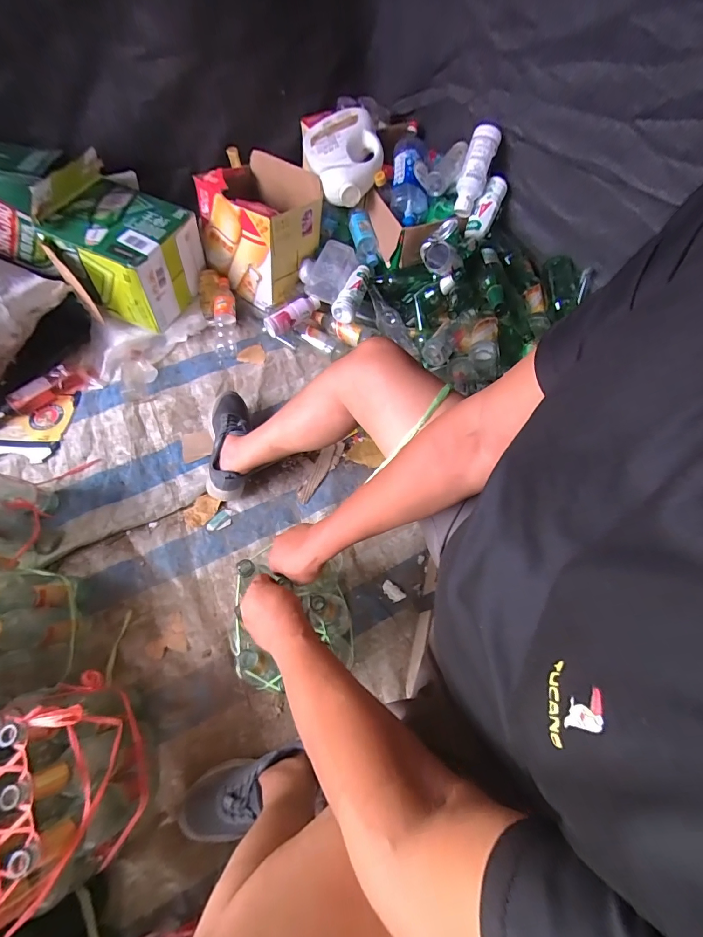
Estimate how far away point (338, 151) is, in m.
0.98
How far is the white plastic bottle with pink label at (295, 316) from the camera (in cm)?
106.9
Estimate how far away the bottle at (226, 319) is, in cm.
111.2
